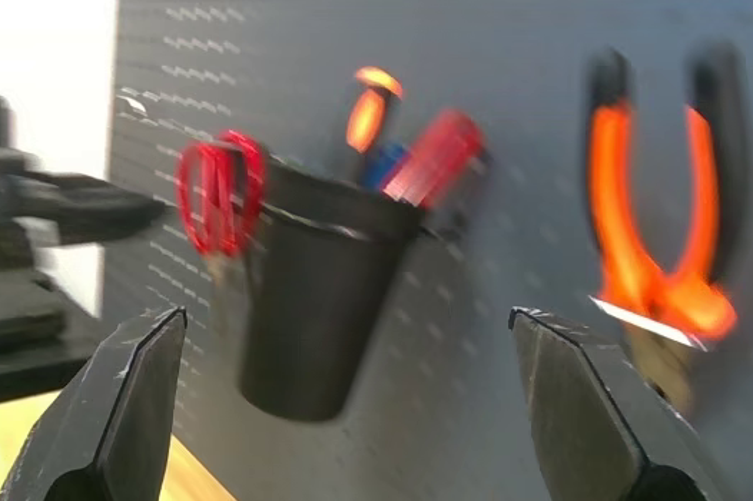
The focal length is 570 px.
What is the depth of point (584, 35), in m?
0.26
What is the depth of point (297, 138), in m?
0.41
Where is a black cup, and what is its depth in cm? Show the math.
Location: (334, 238)
Edge pixels: (278, 416), (347, 185)
Apparent size = √((347 − 278)² + (416 − 185)²) = 241 px
Physical size ≈ 11.9 cm
Depth = focal length × physical size ÷ apparent size = 570 × 11.9 ÷ 241 = 28.1 cm
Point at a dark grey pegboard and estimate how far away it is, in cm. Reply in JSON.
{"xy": [248, 40], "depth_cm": 44.6}
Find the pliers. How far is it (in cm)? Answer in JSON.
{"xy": [674, 312], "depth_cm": 21.3}
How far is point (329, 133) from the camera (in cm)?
38.5
